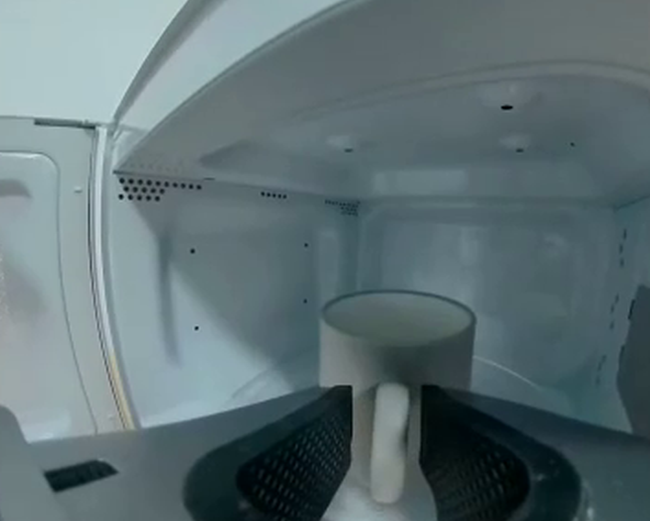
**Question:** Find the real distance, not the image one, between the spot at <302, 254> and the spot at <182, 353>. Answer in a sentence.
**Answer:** Measured point to point, the spot at <302, 254> and the spot at <182, 353> are 6.0 inches apart.

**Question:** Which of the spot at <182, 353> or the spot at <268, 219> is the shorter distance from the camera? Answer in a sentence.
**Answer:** Between the spot at <182, 353> and the spot at <268, 219>, the one that comes first in depth is the spot at <182, 353>.

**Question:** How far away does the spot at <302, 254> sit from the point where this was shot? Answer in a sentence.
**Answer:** The z-distance from the camera to the spot at <302, 254> is 12.1 inches.

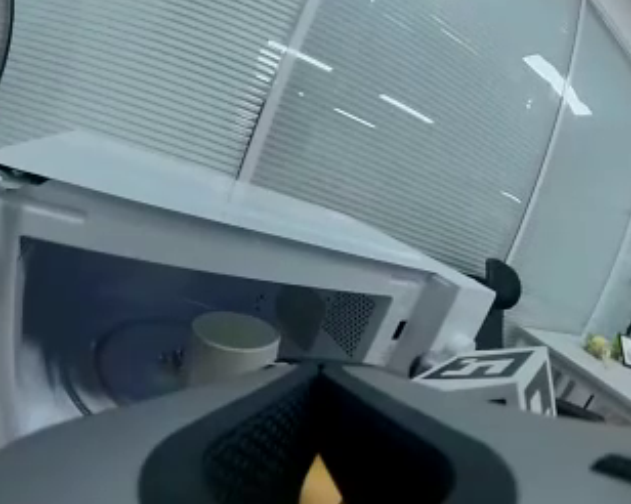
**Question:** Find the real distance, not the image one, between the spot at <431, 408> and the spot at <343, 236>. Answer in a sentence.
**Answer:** Measured point to point, the spot at <431, 408> and the spot at <343, 236> are 8.2 inches apart.

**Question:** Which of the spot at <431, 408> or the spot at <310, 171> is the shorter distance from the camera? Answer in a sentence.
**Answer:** Between the spot at <431, 408> and the spot at <310, 171>, the one that comes first in depth is the spot at <431, 408>.

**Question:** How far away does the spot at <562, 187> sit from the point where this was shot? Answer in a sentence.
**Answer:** The z-distance from the camera to the spot at <562, 187> is 45.6 inches.

